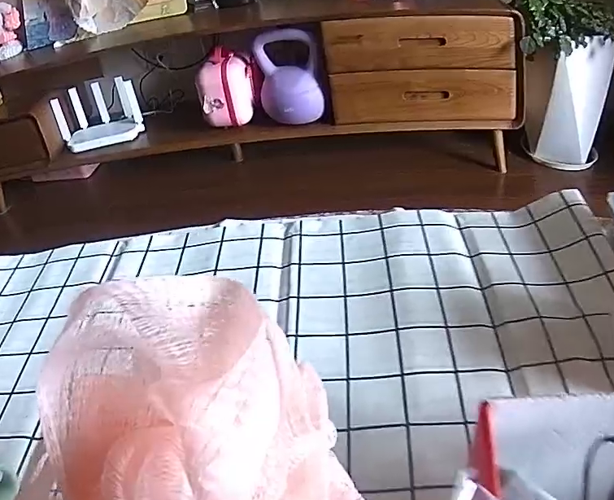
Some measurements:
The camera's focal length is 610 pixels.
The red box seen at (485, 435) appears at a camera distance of 0.8 ft.
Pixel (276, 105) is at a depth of 5.2 ft.
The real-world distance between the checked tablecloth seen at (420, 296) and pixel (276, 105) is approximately 4.0 ft.
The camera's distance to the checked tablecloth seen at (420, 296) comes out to 1.5 ft.
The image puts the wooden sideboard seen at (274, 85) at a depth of 5.1 ft.
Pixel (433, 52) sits 4.8 ft from the camera.
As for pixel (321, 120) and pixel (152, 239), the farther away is pixel (321, 120).
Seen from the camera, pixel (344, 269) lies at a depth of 1.7 ft.
